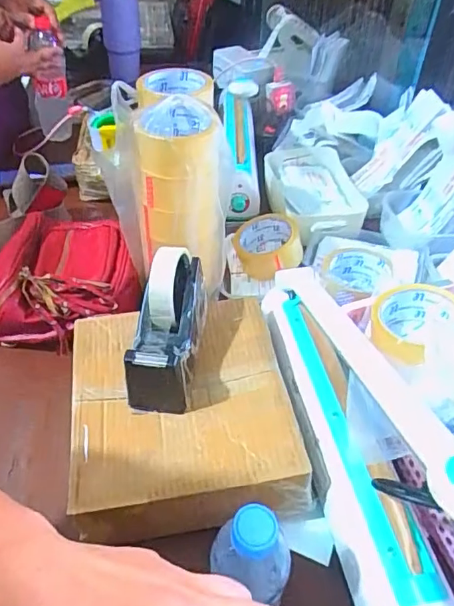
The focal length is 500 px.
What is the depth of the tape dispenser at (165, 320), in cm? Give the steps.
Edges: (182, 248), (149, 412)
Physical size ≈ 17.4 cm
Apparent size = sqrt((182 - 149)^2 + (412 - 248)^2) = 167 px
Depth = focal length * physical size / apparent size = 500 * 17.4 / 167 = 52.1 cm
